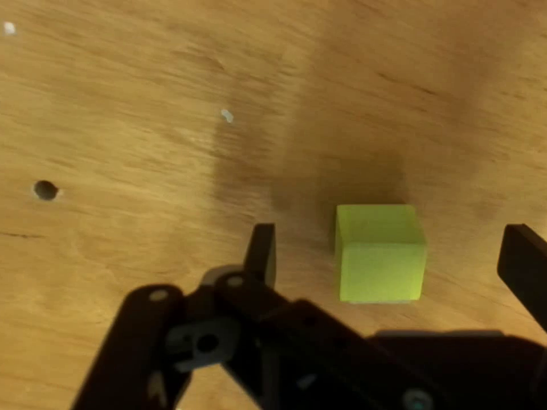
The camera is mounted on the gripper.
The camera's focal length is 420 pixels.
I'd like to know the width of the green block. Answer: 3.4 centimeters.
